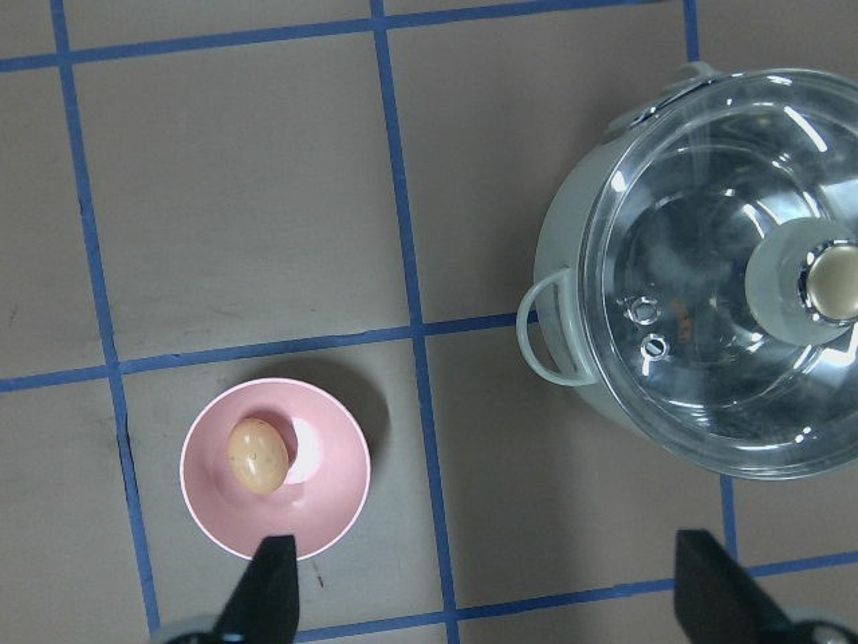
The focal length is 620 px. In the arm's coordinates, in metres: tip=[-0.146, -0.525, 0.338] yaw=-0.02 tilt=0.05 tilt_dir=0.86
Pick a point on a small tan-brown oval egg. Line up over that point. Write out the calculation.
Small tan-brown oval egg: at (258, 452)
Where the gripper would land: (434, 369)
Offset right in the picture ≈ -0.133 m
Offset up in the picture ≈ -0.055 m
Picture right, in the arm's axes = (cos(yaw), sin(yaw)) = (cos(-0.02), sin(-0.02)) = (1.000, -0.020)
Picture up, in the arm's axes = (-sin(yaw), cos(yaw)) = (0.020, 1.000)
Move = offset right · picture right + offset up · picture up = -0.133 · (1.000, -0.020) + (-0.055) · (0.020, 1.000) = (-0.134, -0.052) m
Target = tip + move = (-0.146, -0.525) + (-0.134, -0.052) = (-0.280, -0.577) m
Distance to move = √((-0.134)² + (-0.052)²) = 0.144 m
Lined up before the move (within 0.02 m)? 0.144 ≥ 0.02, so no
